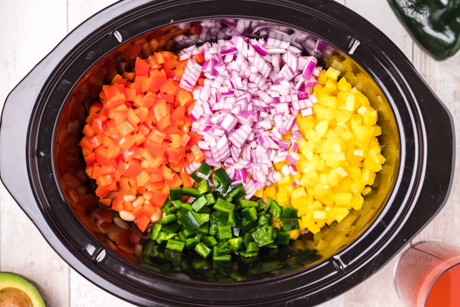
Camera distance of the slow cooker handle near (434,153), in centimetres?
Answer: 33.4 centimetres.
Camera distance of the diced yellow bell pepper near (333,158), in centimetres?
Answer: 36.4 centimetres.
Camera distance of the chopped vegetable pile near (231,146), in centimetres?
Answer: 38.5 centimetres.
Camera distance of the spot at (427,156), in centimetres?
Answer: 33.5 centimetres.
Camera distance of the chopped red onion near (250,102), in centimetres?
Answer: 37.7 centimetres.
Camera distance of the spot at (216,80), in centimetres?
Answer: 37.8 centimetres.
